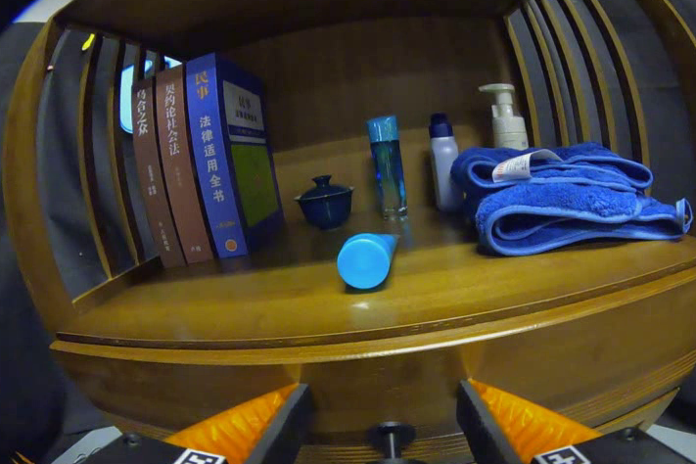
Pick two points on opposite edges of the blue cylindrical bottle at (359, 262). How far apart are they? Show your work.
True span ~ 3.2 cm
Endpoints: (336, 262), (392, 262)
Span in pixels = 392 - 336 = 56 px
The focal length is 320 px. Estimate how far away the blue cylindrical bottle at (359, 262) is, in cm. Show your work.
Depth = focal length * true span / span in pixels = 320 * 3.2 / 56 = 18.3 cm
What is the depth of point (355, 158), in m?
0.453
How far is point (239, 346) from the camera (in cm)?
14.3
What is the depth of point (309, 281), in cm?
21.6
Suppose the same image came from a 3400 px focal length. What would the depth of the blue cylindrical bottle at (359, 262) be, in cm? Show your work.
Depth = focal length * true span / span in pixels = 3400 * 3.2 / 56 = 194.3 cm
